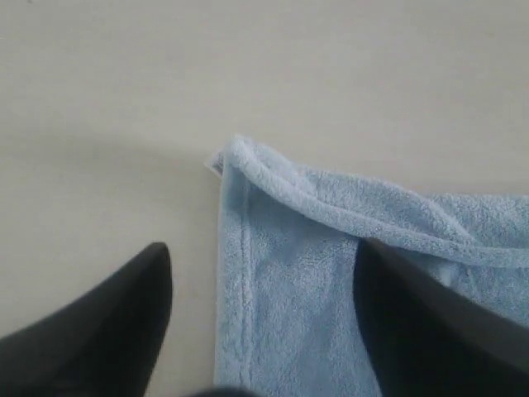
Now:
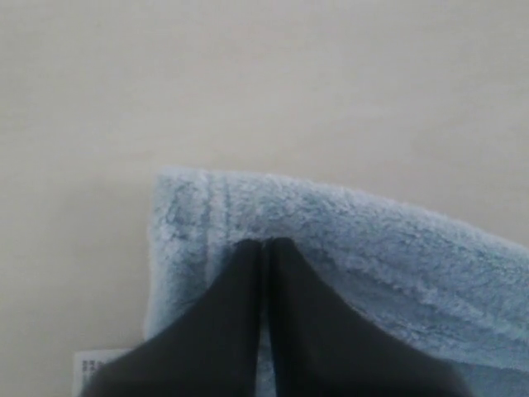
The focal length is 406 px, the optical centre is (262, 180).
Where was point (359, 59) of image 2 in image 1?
[331, 99]
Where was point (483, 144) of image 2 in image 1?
[372, 138]
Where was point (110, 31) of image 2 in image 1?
[245, 69]
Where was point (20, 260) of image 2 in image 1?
[198, 128]
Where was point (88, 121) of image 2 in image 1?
[231, 94]
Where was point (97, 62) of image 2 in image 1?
[238, 77]
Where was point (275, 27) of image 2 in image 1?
[303, 82]
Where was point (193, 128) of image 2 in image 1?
[266, 105]
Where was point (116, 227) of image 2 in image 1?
[232, 128]
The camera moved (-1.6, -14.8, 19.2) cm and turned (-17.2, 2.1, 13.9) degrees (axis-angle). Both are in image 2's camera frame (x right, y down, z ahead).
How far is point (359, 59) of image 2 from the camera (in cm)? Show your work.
Same point in image 1: (331, 99)
Lens distortion: small
Without the rotation = (331, 99) rotated by (17.2, -2.1, -13.9) degrees = (283, -53)
Disparity in y = -53 - 59 = -112 px
Pixels from centre = -53 - 180 = -233 px
Depth = (focal length · move down - pixels from centre · move ahead) / disparity = (406 · (-14.8) - (-233) · 19.2) / (-112) = (-6008.8 - (-4473.6)) / (-112) = -1535.2 / (-112) = 13.7 cm
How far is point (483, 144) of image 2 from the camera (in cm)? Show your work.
Same point in image 1: (372, 138)
Lens distortion: small
Without the rotation = (372, 138) rotated by (17.2, -2.1, -13.9) degrees = (335, -18)
Disparity in y = -18 - 144 = -162 px
Pixels from centre = -18 - 180 = -198 px
Depth = (focal length · move down - pixels from centre · move ahead) / disparity = (406 · (-14.8) - (-198) · 19.2) / (-162) = (-6008.8 - (-3801.6)) / (-162) = -2207.2 / (-162) = 13.6 cm
